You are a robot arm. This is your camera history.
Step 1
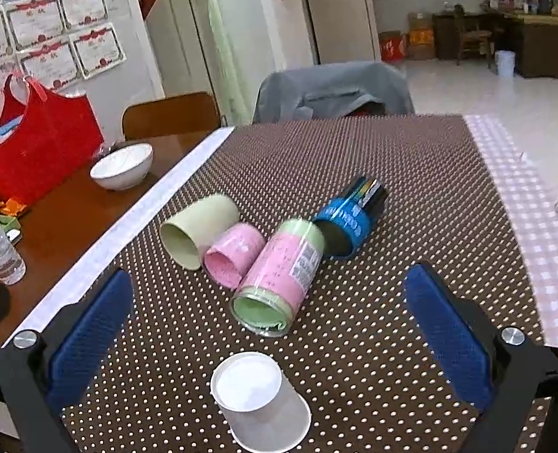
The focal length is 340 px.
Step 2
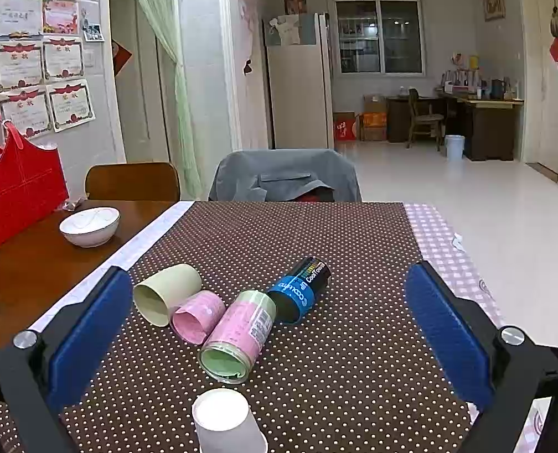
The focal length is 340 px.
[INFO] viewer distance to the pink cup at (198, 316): 18.2 inches
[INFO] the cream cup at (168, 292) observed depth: 19.6 inches
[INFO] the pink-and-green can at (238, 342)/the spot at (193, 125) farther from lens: the spot at (193, 125)
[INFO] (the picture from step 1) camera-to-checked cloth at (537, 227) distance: 15.0 inches
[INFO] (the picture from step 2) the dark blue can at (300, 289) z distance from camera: 19.9 inches
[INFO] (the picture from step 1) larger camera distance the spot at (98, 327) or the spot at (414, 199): the spot at (414, 199)
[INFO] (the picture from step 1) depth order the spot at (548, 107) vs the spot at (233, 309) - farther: the spot at (548, 107)
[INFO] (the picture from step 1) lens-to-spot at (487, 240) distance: 15.5 inches
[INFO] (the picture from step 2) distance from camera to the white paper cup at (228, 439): 10.6 inches
